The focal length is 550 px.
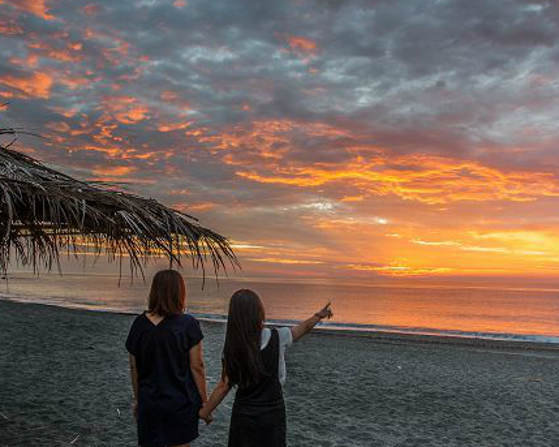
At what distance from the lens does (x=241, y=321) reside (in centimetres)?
380

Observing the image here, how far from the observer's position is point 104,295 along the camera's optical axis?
64.3m

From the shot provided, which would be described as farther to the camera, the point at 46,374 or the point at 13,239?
the point at 46,374

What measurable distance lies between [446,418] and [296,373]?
4428 millimetres

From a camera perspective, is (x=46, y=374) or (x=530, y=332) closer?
(x=46, y=374)

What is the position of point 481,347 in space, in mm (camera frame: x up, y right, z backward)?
(-5186, 8504, -23179)

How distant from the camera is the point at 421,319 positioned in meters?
44.0

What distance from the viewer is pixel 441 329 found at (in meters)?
35.4

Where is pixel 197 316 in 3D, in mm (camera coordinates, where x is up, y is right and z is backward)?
(-5946, -5292, -35974)

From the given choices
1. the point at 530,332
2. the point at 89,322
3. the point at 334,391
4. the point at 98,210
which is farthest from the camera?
the point at 530,332

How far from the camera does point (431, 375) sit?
14.3 m

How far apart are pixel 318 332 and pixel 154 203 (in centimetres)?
2052

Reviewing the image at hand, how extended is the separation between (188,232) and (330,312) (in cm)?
273

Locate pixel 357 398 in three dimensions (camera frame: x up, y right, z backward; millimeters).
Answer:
(-3470, 1567, -11127)

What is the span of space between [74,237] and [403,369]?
1065 cm

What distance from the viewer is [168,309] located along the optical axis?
4.11 metres

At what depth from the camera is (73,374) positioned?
1205 cm

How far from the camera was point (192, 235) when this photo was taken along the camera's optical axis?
657cm

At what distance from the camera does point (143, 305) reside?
161 feet

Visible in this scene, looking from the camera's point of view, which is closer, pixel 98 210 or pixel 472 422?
pixel 98 210

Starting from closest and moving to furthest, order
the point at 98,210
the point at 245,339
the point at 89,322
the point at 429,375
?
the point at 245,339, the point at 98,210, the point at 429,375, the point at 89,322

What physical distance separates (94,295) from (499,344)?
163 ft

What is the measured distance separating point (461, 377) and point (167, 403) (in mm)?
11833
